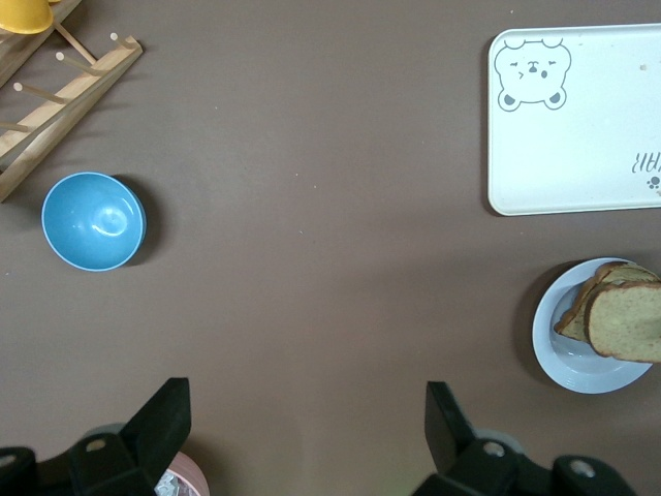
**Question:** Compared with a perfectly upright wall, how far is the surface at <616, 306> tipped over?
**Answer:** 72°

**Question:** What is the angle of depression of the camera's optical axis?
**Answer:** 82°

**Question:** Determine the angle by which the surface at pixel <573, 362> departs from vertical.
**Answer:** 76°

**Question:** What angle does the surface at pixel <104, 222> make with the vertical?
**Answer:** 82°

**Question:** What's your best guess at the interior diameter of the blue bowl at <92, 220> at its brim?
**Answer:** 124 millimetres

